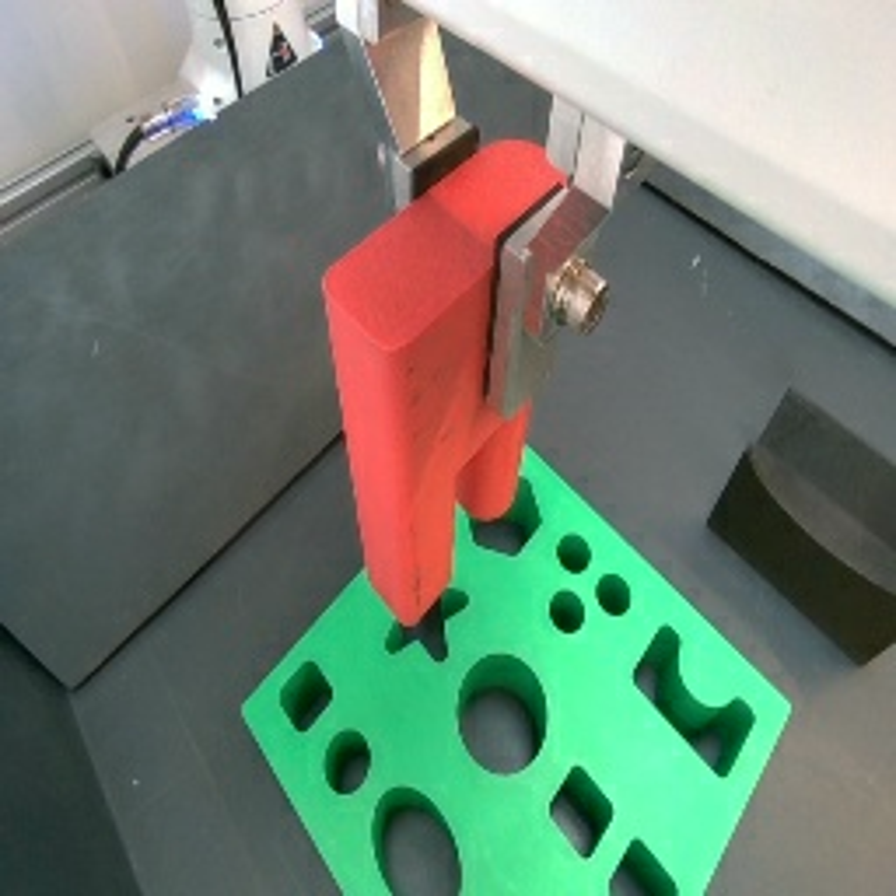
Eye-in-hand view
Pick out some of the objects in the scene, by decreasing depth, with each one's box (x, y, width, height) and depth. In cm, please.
1. black curved block: [710, 392, 186, 270], 38.1 cm
2. green board with holes: [245, 452, 543, 444], 31.4 cm

